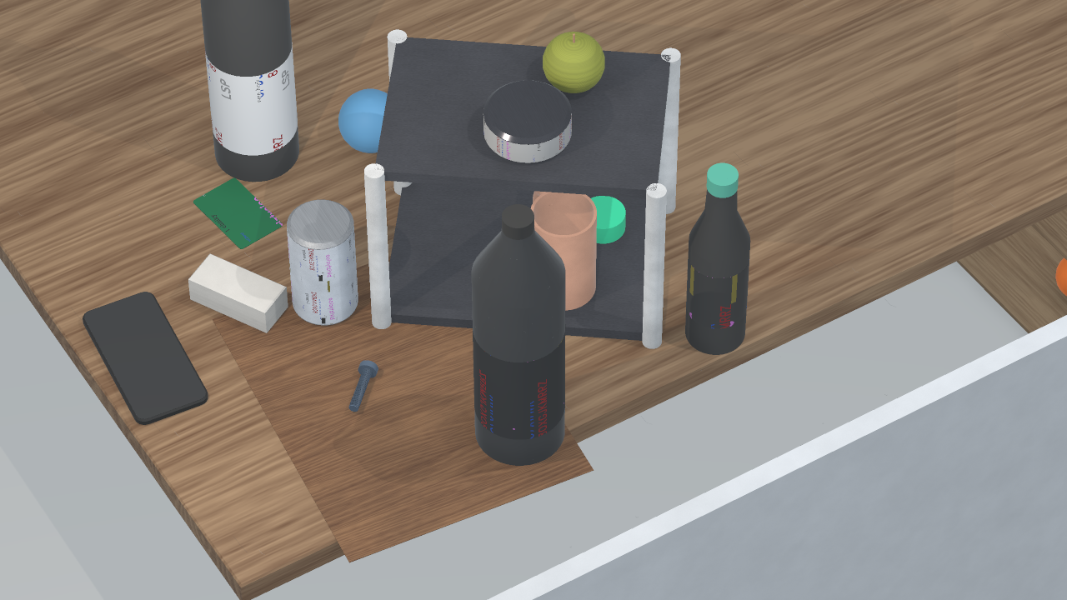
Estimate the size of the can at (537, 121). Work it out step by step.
Real size ≈ 8.4 cm
Opposite edges: (483, 121), (571, 121)
Apparent size = 571 - 483 = 88 px
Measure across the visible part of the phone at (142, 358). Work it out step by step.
Real size ≈ 7.6 cm
Opposite edges: (112, 375), (178, 340)
Apparent size = sqrt((178 - 112)^2 + (375 - 340)^2) = 75 px
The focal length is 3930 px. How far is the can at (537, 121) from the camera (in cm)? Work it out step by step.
Distance = focal length * real size / apparent size = 3930 * 8.4 / 88 = 375.1 cm
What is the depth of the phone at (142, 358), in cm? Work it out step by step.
Distance = focal length * real size / apparent size = 3930 * 7.6 / 75 = 398.2 cm
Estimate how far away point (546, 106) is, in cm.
377.5
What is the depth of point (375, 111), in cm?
404.1
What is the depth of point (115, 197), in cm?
404.8
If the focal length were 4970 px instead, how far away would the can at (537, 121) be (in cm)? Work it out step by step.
Distance = focal length * real size / apparent size = 4970 * 8.4 / 88 = 474.4 cm
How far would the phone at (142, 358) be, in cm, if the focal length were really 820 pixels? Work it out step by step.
Distance = focal length * real size / apparent size = 820 * 7.6 / 75 = 83.1 cm
